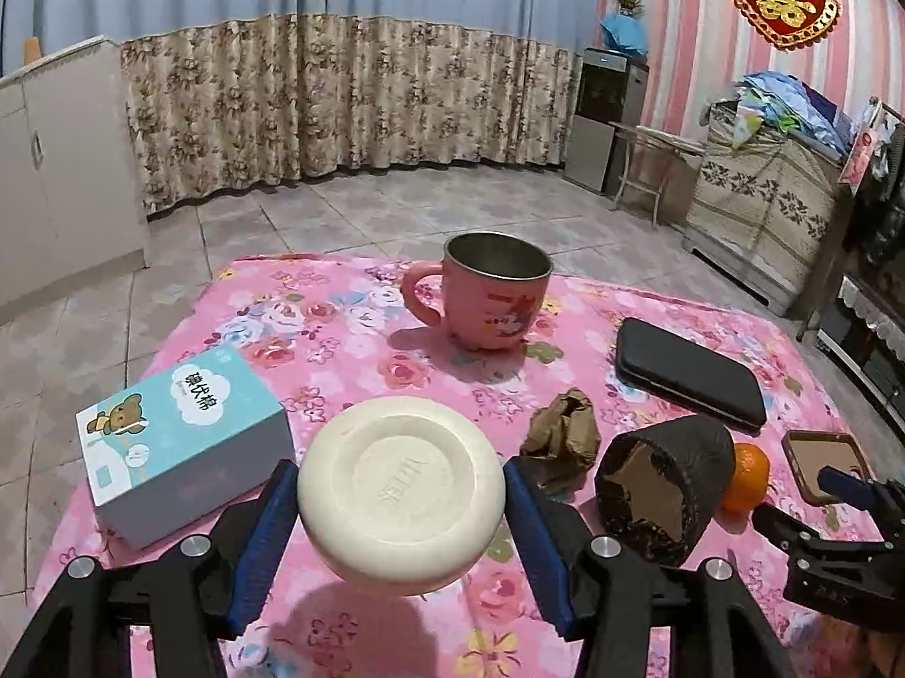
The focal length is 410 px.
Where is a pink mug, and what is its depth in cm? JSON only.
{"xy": [493, 295], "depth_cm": 26.0}
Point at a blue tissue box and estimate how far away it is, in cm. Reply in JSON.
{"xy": [186, 435], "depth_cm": 17.6}
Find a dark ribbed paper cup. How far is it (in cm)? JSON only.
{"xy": [659, 495], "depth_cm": 15.9}
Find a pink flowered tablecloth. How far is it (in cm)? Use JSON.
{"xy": [399, 675], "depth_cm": 14.0}
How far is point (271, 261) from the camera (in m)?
0.399
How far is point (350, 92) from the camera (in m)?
1.833
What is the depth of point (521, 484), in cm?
10.1
